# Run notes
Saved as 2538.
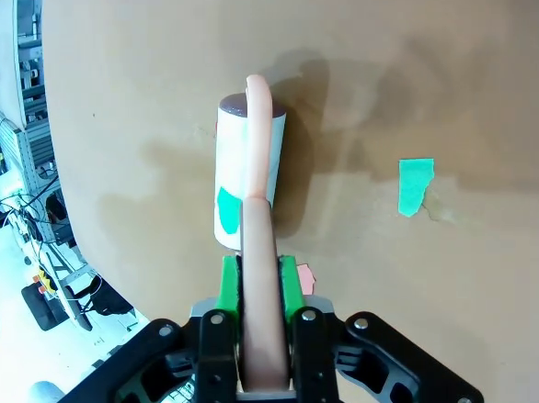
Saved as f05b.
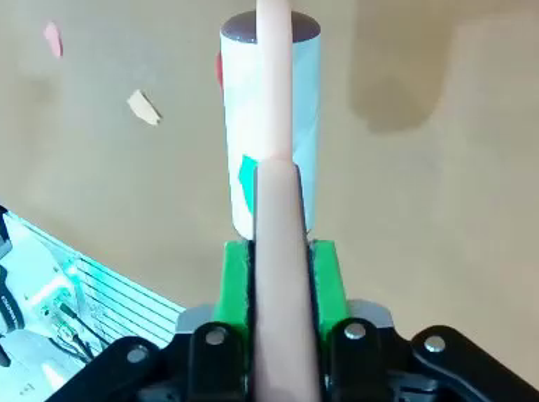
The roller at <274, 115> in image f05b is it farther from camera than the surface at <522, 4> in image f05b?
no
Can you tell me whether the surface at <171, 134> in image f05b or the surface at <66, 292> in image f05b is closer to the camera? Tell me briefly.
The nearer one is the surface at <171, 134> in image f05b.
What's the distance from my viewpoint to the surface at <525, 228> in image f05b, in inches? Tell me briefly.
The depth is 10.6 inches.
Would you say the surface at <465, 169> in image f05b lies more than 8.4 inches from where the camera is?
yes
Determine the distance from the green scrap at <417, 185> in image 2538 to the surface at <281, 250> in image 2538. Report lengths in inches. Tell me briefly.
Somewhere around 4.8 inches.
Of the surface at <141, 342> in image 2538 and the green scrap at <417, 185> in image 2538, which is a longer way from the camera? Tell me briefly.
the green scrap at <417, 185> in image 2538
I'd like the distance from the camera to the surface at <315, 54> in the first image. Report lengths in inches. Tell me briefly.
About 7.3 inches.
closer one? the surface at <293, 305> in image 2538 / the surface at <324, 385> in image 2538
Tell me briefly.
The surface at <324, 385> in image 2538, I think.
